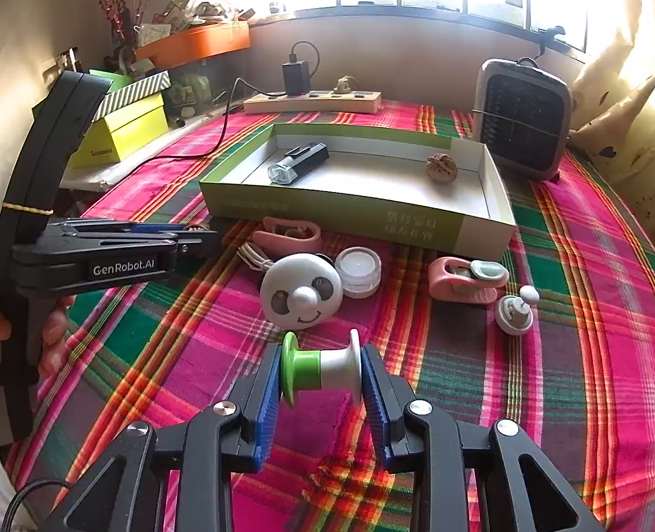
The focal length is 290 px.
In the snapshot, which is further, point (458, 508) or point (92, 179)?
point (92, 179)

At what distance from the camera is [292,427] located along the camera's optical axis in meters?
0.122

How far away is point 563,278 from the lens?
6.88 inches

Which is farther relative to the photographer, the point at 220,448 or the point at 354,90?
the point at 354,90

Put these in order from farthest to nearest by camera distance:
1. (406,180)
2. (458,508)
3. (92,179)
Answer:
(92,179)
(406,180)
(458,508)

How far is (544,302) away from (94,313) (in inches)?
13.09

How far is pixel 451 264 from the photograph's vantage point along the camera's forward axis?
0.164 metres

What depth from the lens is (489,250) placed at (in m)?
0.182

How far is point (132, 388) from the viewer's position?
5.26 inches

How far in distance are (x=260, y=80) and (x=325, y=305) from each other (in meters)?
0.726

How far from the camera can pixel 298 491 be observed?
3.89 inches

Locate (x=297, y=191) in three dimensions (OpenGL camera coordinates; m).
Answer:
(-0.021, 0.052, -0.200)

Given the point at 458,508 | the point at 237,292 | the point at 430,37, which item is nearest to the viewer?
the point at 458,508

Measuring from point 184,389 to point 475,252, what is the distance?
202mm

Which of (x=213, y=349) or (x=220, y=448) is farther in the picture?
(x=213, y=349)

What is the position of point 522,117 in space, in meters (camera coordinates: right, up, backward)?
(0.216, 0.166, -0.242)

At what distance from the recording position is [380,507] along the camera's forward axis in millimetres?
92

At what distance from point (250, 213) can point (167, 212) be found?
10.6 cm

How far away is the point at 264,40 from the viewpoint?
0.564m

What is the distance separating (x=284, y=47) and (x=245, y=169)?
51.9 cm

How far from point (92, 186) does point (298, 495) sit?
1.819ft

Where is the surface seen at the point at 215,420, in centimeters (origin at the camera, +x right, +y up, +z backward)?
(-3.0, -4.2, -6.7)

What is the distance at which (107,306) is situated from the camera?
0.180 meters
